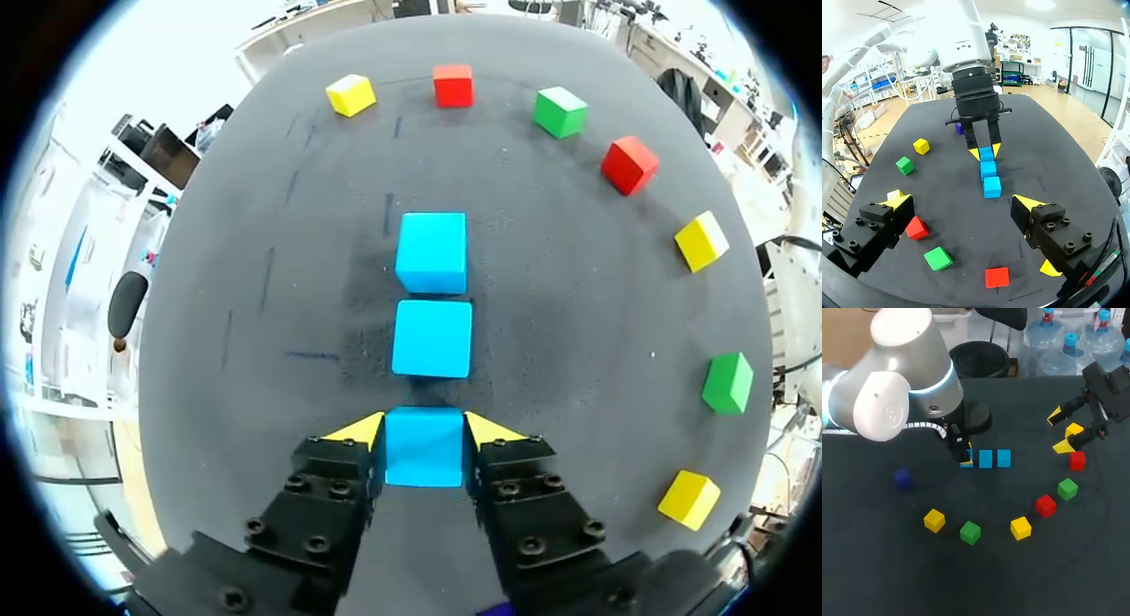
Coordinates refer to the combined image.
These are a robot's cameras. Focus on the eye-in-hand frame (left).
Does the end cube at pixel column 424, row 449 lie beyond 60 mm of the camera? Return a boolean.
=> true
Camera-to-point column 603, row 277 range, in millimetres?
=> 129 mm
i need the depth for point column 424, row 387
I need it in millimetres.
=> 130 mm
